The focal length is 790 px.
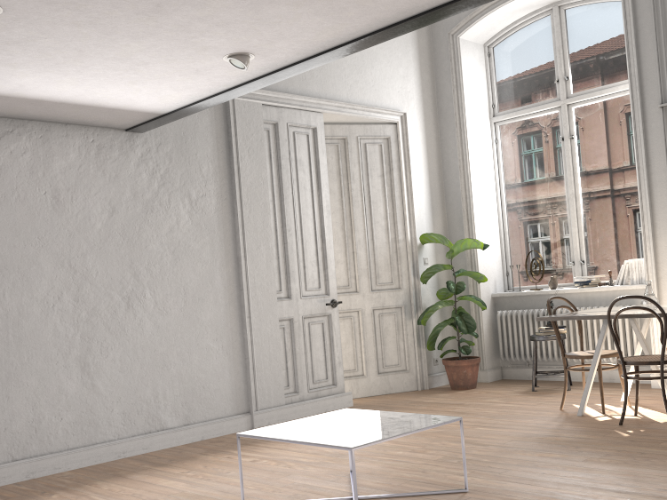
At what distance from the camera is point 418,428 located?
3909 mm

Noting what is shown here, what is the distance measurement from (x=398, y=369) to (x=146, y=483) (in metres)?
3.82

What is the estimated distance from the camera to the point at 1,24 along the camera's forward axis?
3.63 metres

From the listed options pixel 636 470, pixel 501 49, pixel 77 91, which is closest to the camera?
pixel 636 470

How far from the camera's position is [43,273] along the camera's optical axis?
5430 millimetres

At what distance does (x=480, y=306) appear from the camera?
8.12 m

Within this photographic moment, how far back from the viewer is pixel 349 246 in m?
8.08

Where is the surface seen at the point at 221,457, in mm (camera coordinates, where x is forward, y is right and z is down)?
(5465, -786, 1460)

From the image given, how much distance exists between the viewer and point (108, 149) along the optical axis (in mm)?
5892

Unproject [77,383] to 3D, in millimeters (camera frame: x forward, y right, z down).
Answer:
(5528, -1825, 950)

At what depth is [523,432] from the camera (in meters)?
5.59

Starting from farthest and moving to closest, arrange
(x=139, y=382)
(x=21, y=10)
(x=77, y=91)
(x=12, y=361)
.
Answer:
(x=139, y=382) > (x=12, y=361) > (x=77, y=91) > (x=21, y=10)

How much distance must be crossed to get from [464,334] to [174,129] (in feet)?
11.6

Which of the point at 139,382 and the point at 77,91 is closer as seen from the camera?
the point at 77,91

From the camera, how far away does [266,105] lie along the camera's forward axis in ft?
23.3

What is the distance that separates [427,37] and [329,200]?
2.54 metres

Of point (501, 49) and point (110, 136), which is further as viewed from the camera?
point (501, 49)

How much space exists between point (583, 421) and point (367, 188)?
337 centimetres

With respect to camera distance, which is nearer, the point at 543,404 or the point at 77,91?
the point at 77,91

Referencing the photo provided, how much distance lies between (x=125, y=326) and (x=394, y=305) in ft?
10.6

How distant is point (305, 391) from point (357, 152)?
8.44ft

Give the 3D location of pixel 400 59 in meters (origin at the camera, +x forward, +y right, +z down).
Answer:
(8.50, 0.72, -2.03)

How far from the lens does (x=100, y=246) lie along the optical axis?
5765 millimetres
